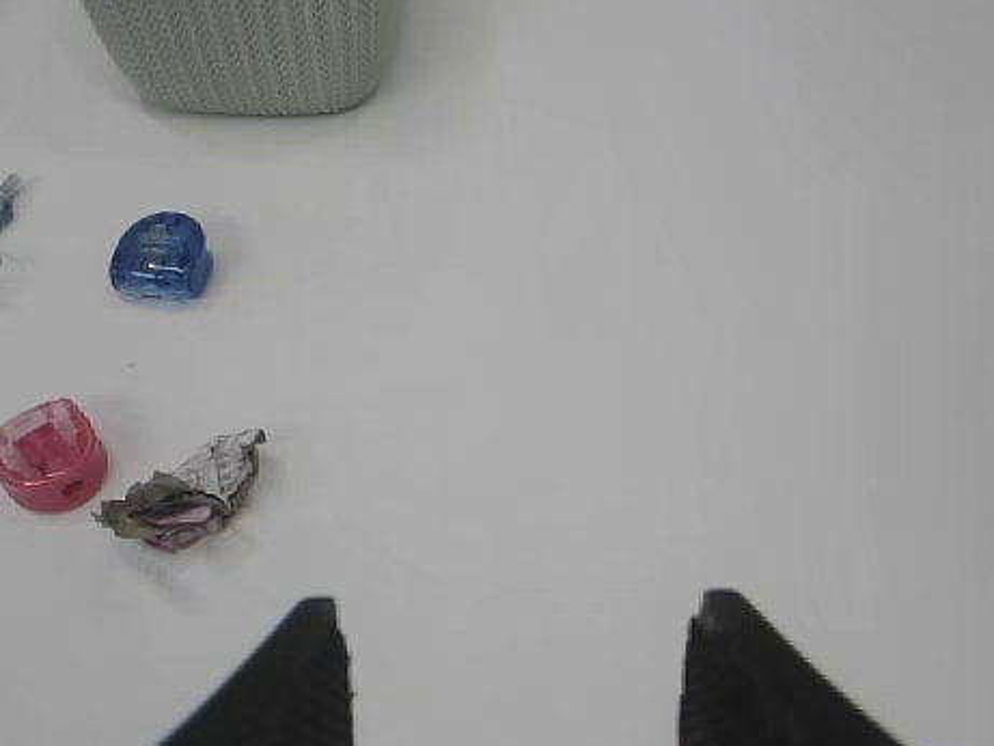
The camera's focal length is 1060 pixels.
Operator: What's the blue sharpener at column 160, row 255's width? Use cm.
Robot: Approximately 3.9 centimetres
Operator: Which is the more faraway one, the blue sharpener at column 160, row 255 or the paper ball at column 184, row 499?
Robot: The blue sharpener
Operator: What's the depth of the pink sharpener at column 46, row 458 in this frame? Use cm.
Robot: Approximately 38.4 centimetres
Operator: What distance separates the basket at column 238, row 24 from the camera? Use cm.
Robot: Approximately 47.1 centimetres
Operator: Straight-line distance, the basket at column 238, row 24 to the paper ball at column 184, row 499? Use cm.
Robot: Approximately 22.6 centimetres
